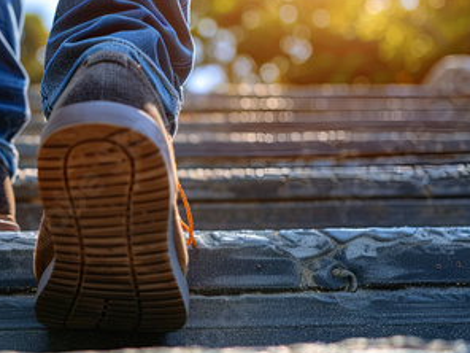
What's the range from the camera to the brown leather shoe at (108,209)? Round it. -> 71 cm
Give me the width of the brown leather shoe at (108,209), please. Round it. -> 10 cm
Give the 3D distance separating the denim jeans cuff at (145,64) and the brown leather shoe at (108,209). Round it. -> 14 cm
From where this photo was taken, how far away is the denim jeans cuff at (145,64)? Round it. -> 77 cm
